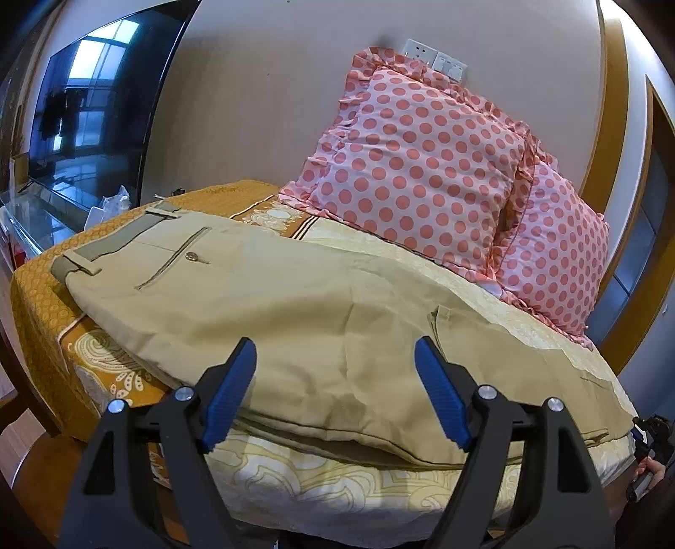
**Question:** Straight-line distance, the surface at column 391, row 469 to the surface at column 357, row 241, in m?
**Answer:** 0.379 m.

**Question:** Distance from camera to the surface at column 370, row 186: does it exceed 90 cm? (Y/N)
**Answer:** N.

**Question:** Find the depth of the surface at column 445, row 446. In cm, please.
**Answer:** 14.1 cm.

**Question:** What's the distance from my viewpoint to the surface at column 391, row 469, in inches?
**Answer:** 4.9 in.

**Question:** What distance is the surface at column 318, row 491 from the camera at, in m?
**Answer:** 0.102 m.

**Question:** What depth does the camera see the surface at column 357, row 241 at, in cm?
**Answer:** 45.7 cm.

